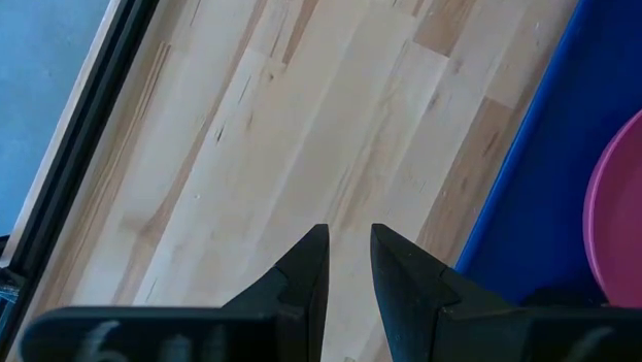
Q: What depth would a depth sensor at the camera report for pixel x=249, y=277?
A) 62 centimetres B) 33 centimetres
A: B
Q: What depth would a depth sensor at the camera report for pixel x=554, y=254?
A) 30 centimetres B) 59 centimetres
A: A
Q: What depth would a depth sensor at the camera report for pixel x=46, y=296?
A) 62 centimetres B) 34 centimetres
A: B
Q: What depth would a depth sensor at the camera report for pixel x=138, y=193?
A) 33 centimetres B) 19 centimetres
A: A
